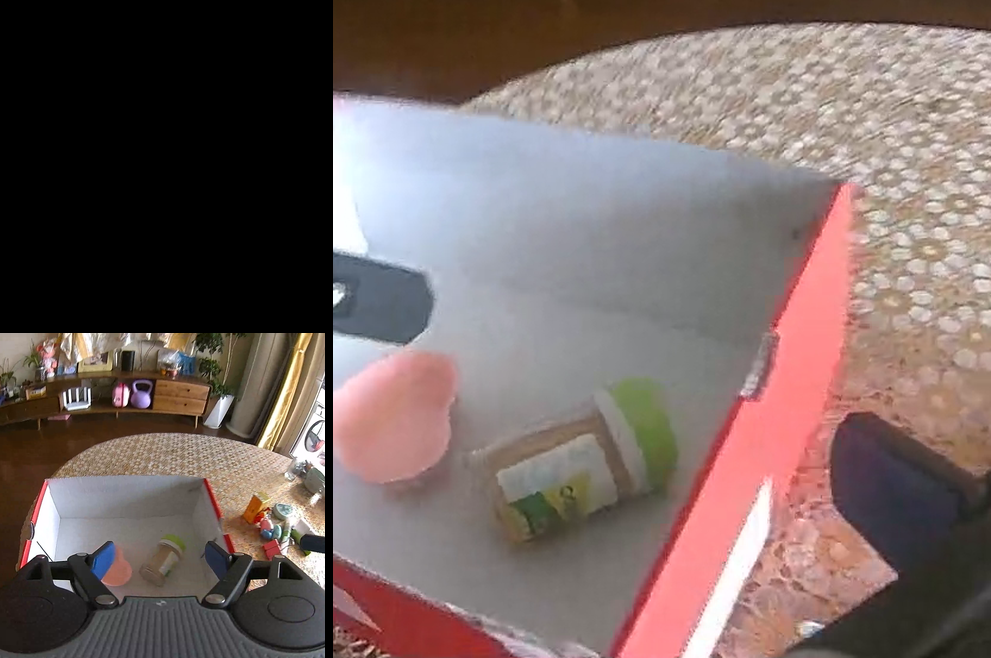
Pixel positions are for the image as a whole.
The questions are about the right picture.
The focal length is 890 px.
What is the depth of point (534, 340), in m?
0.44
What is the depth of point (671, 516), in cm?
34.5
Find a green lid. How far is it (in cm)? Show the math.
Pixel: (645, 432)
Edges: (629, 379), (672, 476)
Size in pixels = √((672 - 629)² + (476 - 379)²) = 106 px
Actual size ≈ 4.3 cm
Distance = focal length · actual size / size in pixels = 890 · 4.3 / 106 = 36.1 cm
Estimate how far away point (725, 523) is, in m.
0.26
